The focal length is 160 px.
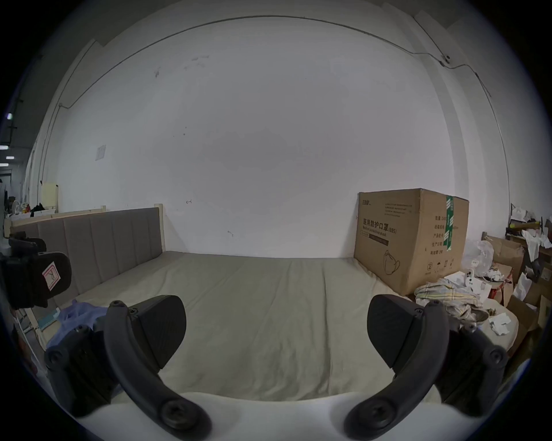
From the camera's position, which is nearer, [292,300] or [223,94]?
[292,300]

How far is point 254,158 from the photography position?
41.99 inches

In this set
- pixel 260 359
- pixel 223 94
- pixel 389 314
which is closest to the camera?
pixel 389 314

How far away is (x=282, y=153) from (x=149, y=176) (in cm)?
109.5

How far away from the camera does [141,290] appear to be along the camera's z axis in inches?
20.46

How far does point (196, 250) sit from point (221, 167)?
64.5 cm

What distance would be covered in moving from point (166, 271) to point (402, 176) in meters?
1.84

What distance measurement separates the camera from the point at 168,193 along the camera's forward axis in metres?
1.08

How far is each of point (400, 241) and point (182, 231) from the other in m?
1.40

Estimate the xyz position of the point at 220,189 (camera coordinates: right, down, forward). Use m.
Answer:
(-0.389, -0.221, 1.089)

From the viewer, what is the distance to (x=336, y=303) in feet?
1.86

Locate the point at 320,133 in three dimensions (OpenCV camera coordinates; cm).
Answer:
(32.5, -62.7, 104.3)

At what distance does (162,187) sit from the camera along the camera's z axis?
1.07 meters

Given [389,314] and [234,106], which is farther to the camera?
[234,106]

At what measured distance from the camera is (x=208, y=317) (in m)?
0.46

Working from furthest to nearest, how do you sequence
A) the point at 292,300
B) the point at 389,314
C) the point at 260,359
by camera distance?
the point at 292,300
the point at 260,359
the point at 389,314

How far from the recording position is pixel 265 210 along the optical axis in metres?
1.11

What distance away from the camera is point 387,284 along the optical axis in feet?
2.23

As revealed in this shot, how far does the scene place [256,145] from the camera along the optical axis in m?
1.05

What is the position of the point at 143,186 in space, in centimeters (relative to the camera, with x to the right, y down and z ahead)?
(-111.6, -29.3, 106.7)

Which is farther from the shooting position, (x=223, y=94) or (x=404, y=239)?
(x=223, y=94)

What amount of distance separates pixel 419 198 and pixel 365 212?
50.0 centimetres

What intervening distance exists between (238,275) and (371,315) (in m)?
0.82
